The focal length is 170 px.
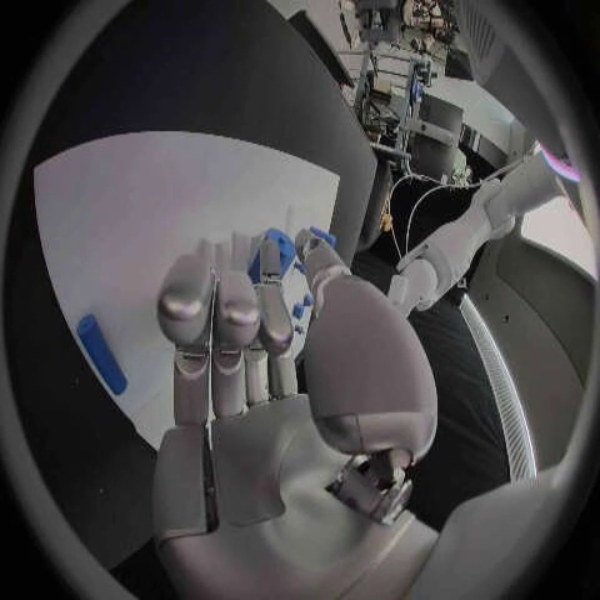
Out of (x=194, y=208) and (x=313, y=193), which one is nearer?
(x=194, y=208)

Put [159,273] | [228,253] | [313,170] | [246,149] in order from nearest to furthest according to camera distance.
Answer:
[159,273] < [246,149] < [228,253] < [313,170]

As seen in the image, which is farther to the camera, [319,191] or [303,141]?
[319,191]

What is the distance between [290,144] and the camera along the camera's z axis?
0.529ft

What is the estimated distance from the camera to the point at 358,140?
31.0cm

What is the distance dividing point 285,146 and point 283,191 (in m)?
0.04

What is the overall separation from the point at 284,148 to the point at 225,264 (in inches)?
4.70

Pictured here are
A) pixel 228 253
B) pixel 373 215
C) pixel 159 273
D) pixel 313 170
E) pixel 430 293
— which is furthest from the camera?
pixel 373 215

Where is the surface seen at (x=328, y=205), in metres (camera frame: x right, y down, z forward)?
(0.061, -0.141, 0.293)

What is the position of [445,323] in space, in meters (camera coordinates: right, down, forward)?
(1.907, 0.238, 1.626)

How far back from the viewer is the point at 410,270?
0.29 metres

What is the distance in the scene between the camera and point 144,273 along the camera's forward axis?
0.09 meters

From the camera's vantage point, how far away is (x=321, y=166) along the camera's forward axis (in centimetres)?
23.3

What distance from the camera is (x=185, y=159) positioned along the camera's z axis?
0.08m

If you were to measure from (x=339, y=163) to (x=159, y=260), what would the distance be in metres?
0.32

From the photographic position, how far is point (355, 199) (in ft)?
1.44

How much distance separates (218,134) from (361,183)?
18.61 inches

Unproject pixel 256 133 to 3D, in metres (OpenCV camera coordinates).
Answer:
(-0.035, -0.121, 0.122)

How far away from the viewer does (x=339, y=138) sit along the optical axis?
241mm

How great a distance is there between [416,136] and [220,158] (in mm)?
1461

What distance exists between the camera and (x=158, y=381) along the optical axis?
0.392ft

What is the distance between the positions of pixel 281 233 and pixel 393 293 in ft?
0.79

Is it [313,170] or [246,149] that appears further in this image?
[313,170]
